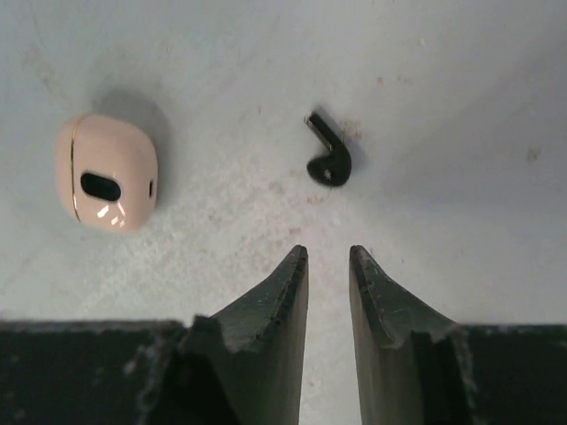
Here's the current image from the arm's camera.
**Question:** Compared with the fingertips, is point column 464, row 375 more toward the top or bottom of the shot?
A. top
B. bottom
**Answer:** B. bottom

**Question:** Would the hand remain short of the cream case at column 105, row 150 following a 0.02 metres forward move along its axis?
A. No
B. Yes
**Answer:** B. Yes

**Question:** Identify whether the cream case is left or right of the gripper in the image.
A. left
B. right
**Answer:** A. left

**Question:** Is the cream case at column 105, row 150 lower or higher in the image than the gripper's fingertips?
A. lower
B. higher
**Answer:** B. higher

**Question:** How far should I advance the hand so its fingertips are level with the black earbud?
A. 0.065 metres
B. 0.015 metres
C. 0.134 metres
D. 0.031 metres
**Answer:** D. 0.031 metres

